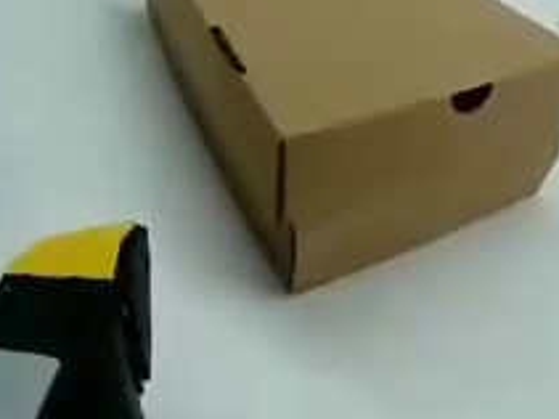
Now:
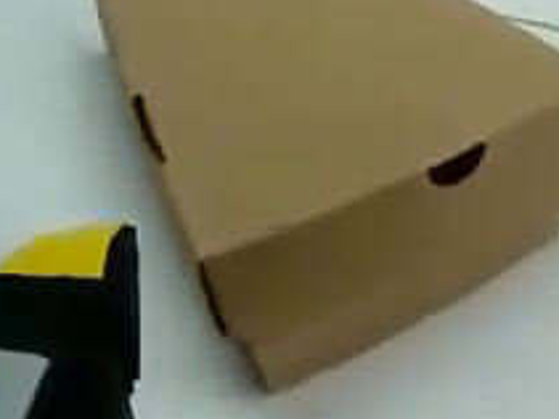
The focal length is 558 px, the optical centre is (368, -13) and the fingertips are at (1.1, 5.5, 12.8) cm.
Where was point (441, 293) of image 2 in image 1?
[443, 220]
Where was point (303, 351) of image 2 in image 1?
[335, 248]
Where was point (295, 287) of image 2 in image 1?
[341, 181]
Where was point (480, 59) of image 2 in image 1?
[486, 29]
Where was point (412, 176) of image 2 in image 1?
[438, 98]
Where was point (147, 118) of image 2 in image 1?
[226, 42]
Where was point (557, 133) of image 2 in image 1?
[543, 93]
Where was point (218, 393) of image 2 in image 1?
[248, 289]
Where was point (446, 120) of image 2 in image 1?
[461, 67]
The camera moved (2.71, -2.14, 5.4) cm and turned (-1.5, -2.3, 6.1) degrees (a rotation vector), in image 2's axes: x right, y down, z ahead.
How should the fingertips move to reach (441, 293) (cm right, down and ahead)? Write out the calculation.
Match in image 1: (443, 220)
Lens distortion: too large to triangulate
Depth by eye ~ 19.1 cm
Right of the camera ~ 2.8 cm
Down from the camera ~ 11.8 cm
Offset = (right, down, depth) - fingertips = (2.8, 11.8, 19.1) - (1.1, 5.5, 12.8) = (1.7, 6.3, 6.3) cm
Is that point where the fingertips would close? no
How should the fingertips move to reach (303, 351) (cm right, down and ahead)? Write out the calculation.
Match in image 1: (335, 248)
Lens distortion: too large to triangulate
Depth by eye ~ 16.2 cm
Right of the camera ~ -2.2 cm
Down from the camera ~ 12.6 cm
Offset = (right, down, depth) - fingertips = (-2.2, 12.6, 16.2) - (1.1, 5.5, 12.8) = (-3.3, 7.1, 3.4) cm
Is that point where the fingertips would close? no
